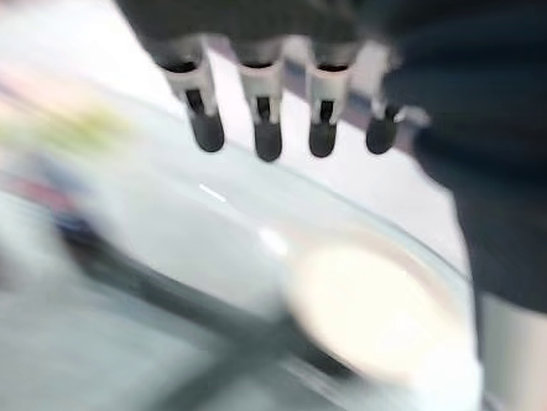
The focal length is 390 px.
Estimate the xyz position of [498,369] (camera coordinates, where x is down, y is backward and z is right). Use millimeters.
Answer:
(35, -77, 48)

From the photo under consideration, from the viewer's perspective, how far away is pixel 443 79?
0.06m

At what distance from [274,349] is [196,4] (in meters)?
0.37

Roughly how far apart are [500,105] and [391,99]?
0.02 metres

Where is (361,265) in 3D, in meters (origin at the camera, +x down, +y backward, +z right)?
(0.074, -0.467, 0.111)

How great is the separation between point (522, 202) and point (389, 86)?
3.0cm

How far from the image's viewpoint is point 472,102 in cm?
5.8

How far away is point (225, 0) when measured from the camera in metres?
0.10

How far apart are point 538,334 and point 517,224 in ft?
0.08

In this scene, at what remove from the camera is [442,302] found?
0.43 meters

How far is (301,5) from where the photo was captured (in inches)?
3.66

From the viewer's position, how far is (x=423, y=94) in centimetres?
6.4

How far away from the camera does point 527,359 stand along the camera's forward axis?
0.228 ft

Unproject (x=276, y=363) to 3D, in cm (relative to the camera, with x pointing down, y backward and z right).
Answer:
(16.7, -39.7, 0.4)

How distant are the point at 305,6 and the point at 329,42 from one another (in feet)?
0.13

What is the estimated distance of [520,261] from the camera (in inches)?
2.47

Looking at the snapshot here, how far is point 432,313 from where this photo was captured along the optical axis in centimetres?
42.2

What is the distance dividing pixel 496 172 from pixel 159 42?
107 millimetres
